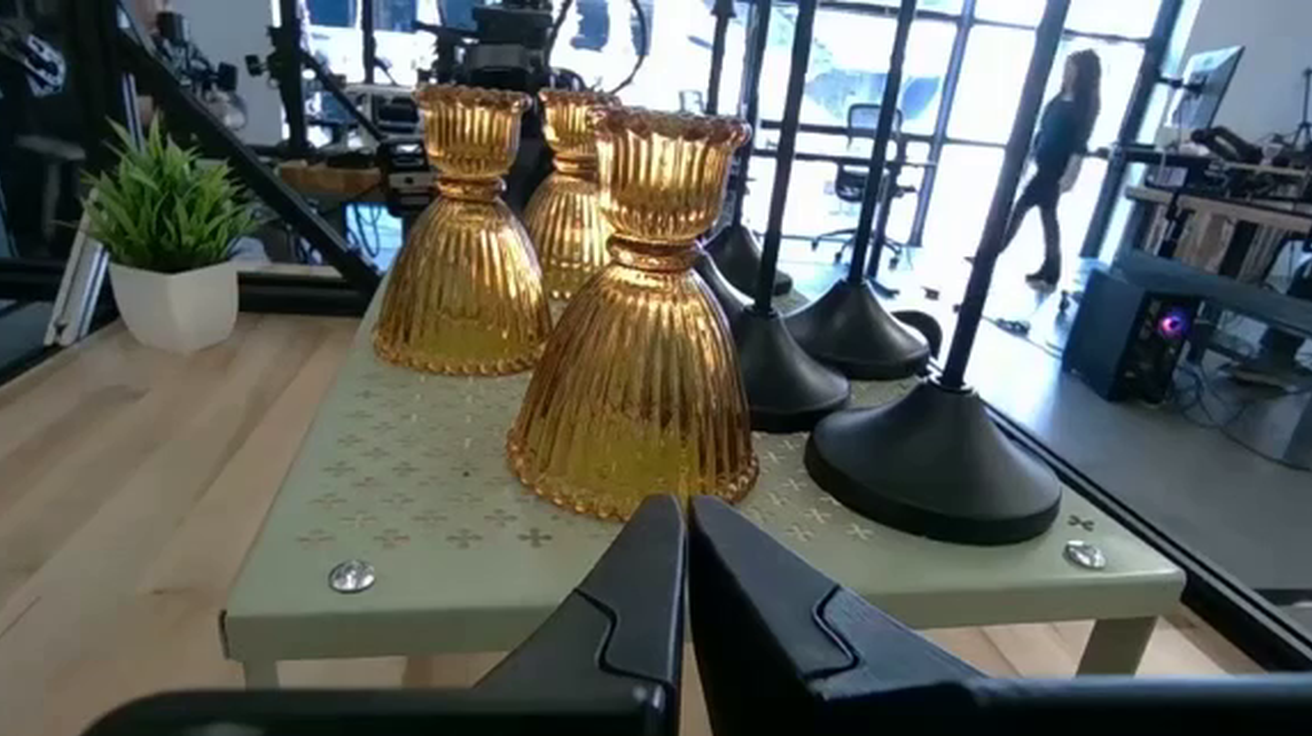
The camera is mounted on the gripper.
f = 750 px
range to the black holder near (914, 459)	19.3cm
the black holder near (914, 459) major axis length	6.8cm
